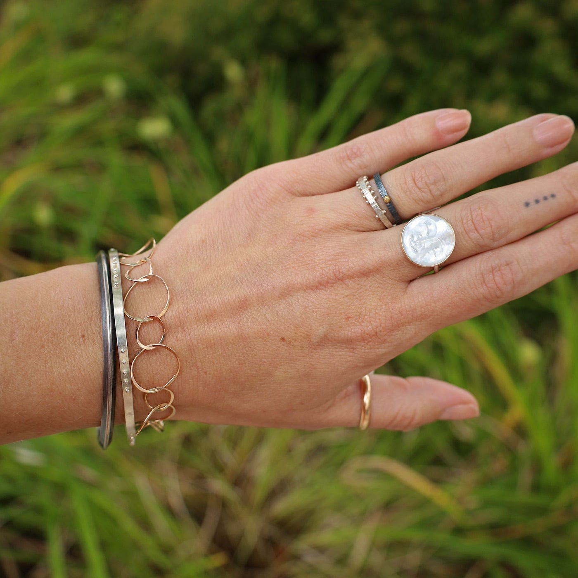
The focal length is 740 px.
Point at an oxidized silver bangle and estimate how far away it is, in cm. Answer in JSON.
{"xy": [106, 352], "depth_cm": 23.0}
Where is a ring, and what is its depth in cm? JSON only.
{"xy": [365, 401], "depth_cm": 25.8}
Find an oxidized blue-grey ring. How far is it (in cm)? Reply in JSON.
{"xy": [387, 201], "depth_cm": 25.1}
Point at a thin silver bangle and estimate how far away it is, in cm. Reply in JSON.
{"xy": [122, 344], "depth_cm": 23.3}
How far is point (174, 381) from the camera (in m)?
0.245
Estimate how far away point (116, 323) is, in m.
0.234
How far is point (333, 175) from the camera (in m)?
0.262
